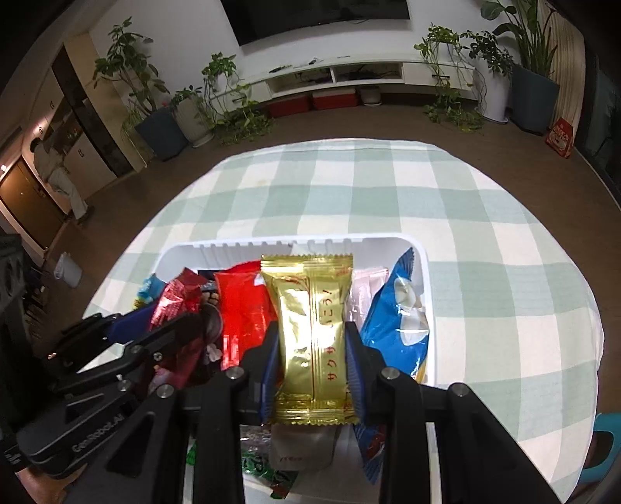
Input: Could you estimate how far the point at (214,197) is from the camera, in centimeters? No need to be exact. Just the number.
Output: 34
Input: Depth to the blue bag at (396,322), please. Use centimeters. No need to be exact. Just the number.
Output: 13
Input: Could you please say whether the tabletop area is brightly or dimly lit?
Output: Brightly lit
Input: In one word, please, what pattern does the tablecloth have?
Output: Checked
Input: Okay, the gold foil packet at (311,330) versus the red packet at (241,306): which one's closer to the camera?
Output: gold foil packet
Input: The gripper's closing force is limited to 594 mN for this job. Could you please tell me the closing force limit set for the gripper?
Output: 594 mN
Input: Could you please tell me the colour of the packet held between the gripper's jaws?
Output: Shiny gold
